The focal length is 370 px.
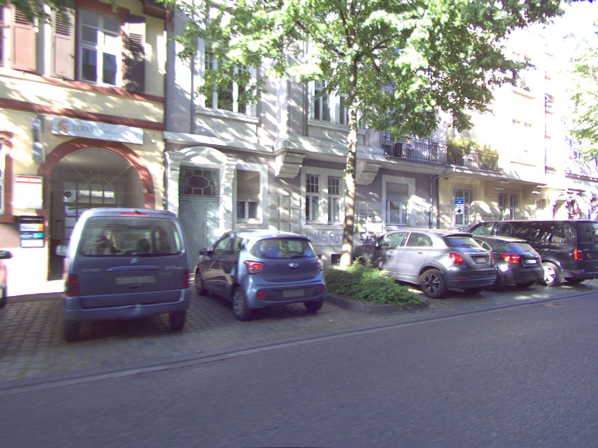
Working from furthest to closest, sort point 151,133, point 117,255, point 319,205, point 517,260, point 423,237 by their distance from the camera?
point 319,205
point 151,133
point 517,260
point 423,237
point 117,255

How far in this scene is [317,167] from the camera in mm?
14526

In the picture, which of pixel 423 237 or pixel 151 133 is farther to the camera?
pixel 151 133

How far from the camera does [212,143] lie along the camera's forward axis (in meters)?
12.3

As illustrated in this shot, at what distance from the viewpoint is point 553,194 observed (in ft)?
77.5

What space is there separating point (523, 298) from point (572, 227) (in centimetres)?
386

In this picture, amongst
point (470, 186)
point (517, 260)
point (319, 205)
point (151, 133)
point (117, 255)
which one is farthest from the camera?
point (470, 186)

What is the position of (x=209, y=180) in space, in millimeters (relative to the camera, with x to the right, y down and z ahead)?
(-3275, -1532, 13439)

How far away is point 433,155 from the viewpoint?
1790 cm

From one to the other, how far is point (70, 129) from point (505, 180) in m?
21.4

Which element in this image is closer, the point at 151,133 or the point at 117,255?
the point at 117,255

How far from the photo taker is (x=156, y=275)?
5208 mm

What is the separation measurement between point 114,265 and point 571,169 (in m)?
29.4

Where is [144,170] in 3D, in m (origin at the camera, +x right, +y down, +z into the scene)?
(-4.71, -1.56, 11.14)

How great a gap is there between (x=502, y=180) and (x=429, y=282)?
1555 centimetres

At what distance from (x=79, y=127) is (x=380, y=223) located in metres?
11.8

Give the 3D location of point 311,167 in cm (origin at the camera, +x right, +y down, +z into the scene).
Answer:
(46, -211, 1438)

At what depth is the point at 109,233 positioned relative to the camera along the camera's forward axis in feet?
16.2

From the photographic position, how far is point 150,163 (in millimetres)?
11234

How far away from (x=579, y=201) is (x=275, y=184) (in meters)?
23.9

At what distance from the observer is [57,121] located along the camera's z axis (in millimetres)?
9826

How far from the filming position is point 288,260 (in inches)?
250
